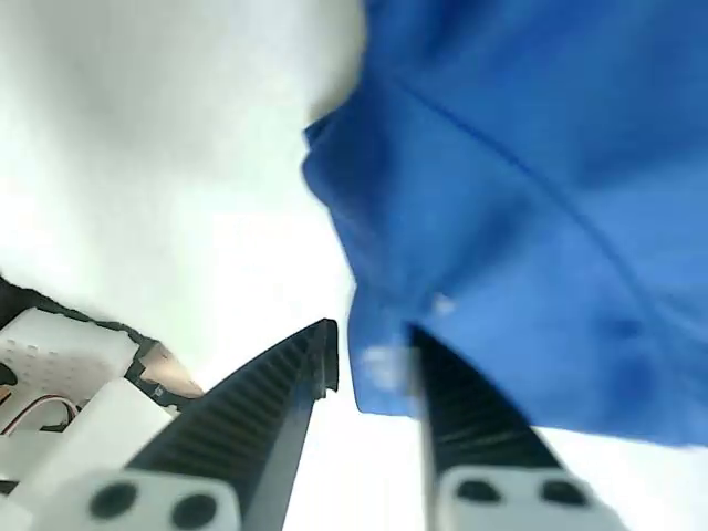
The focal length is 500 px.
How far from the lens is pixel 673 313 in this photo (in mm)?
131

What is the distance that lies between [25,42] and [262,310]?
0.105 meters

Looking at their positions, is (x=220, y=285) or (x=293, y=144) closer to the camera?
(x=293, y=144)

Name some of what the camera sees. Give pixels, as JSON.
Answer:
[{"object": "blue shirt", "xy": [531, 198]}]

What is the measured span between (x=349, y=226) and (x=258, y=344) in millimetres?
74

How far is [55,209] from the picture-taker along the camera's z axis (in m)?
0.175

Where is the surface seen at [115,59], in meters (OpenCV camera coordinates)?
(-0.067, -0.055, 0.134)

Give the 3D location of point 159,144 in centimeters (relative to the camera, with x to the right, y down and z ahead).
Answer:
(-6.0, -3.6, 14.6)

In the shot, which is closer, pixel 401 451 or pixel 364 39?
pixel 364 39

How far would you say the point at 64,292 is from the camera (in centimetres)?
20.2

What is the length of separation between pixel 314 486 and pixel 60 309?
138mm

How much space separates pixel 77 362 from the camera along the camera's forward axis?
20.4cm

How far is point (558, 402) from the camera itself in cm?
15.6

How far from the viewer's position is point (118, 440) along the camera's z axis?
195 mm

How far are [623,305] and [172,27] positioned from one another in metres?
0.136

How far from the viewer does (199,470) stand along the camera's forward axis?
8.2 centimetres

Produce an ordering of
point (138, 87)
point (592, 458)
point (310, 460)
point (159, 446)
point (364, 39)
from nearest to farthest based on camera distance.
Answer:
point (159, 446) < point (364, 39) < point (138, 87) < point (592, 458) < point (310, 460)

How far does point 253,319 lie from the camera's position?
179mm
